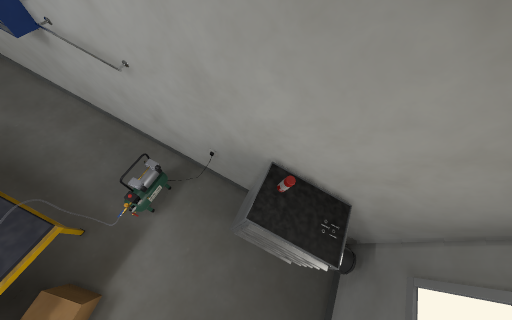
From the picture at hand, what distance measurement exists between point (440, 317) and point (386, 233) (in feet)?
1.834

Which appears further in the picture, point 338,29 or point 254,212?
point 254,212

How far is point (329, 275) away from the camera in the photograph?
211.0 cm

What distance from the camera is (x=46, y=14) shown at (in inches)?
47.53

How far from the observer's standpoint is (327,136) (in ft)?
3.283

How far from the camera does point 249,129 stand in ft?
4.098

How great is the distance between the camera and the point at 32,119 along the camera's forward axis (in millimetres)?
2027

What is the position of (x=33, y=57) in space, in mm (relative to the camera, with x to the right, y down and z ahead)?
(-2138, -985, 1830)

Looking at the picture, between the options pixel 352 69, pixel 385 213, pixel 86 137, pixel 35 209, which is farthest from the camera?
pixel 86 137

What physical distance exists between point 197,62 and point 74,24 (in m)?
0.893

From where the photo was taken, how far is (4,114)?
198.2 cm

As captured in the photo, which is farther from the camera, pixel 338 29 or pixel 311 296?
pixel 311 296

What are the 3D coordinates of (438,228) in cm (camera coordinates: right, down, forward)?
(116.8, 43.8, 121.9)

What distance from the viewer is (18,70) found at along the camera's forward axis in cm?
220.3

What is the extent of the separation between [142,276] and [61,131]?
69.20 inches

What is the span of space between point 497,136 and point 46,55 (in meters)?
2.982

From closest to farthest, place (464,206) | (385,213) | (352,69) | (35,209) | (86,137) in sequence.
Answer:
1. (352,69)
2. (464,206)
3. (385,213)
4. (35,209)
5. (86,137)

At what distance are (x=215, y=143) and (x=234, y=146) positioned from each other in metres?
0.203

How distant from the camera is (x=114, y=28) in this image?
104.5 cm

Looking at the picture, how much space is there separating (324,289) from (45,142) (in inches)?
130.06

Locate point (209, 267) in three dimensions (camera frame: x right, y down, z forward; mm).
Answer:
(-456, 1054, 1868)

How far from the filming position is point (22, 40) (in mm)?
1643

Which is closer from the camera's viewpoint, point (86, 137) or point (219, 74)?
point (219, 74)
